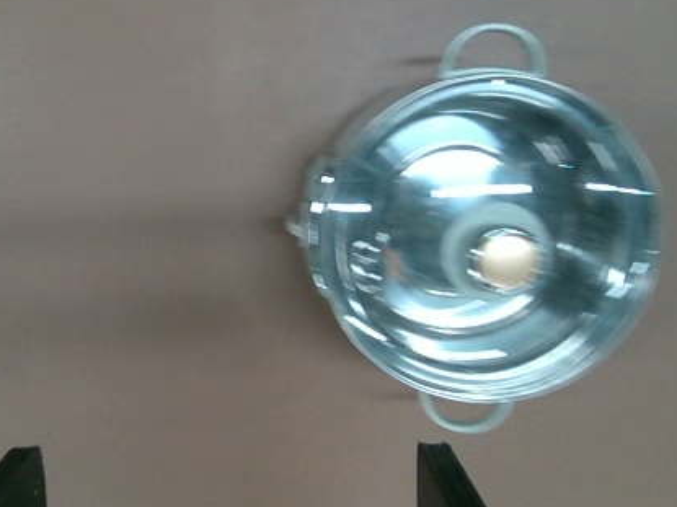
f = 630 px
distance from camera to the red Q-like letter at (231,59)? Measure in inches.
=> not found
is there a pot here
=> yes
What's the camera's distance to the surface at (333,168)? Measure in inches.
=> 18.9
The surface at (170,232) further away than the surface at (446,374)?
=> yes
